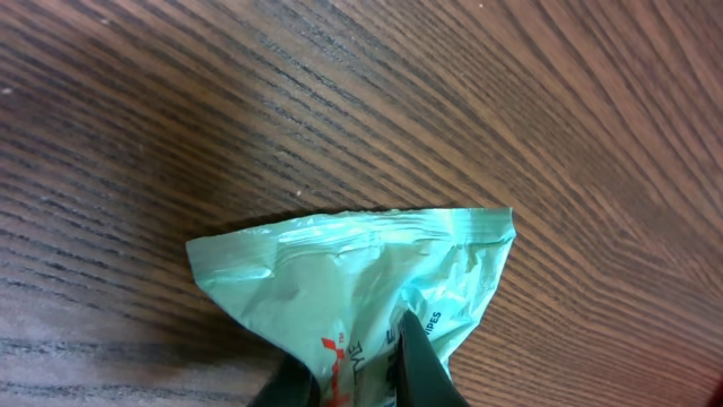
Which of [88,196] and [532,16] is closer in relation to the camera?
[88,196]

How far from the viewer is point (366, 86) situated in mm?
95

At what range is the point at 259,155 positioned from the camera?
89mm

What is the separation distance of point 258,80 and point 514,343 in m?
0.126

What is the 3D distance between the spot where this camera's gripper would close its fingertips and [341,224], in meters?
0.029

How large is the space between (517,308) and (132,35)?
0.460 feet

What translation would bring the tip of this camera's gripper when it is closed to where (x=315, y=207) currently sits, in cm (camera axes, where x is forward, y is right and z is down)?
(0.2, -1.1, -3.3)

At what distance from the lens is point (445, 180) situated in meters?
0.110

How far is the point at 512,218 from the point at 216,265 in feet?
0.304

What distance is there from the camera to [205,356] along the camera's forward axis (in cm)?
9.4

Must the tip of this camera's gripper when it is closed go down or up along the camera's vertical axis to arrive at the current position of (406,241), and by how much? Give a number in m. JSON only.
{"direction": "up", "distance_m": 0.024}

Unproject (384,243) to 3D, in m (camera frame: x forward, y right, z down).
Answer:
(0.101, 0.007, 0.011)

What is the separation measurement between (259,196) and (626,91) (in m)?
0.134

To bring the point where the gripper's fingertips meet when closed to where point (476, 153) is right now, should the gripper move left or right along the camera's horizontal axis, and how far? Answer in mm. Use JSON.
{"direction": "right", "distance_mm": 36}

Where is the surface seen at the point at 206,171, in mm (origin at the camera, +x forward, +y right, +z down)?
(85, -35, -7)

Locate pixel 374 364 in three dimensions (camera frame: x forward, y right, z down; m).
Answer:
(0.076, 0.003, 0.034)

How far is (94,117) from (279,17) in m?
0.045

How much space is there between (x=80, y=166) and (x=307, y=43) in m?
0.057

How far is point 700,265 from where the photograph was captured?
0.569ft

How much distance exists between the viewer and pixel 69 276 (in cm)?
7.9

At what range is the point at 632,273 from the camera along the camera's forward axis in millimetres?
154

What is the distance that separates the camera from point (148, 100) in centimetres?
7.8

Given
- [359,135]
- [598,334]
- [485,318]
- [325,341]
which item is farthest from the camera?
[598,334]

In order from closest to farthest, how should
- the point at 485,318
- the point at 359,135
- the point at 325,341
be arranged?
1. the point at 325,341
2. the point at 359,135
3. the point at 485,318

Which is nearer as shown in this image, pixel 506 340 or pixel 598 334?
pixel 506 340

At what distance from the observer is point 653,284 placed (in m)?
0.162

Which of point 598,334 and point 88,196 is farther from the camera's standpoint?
point 598,334
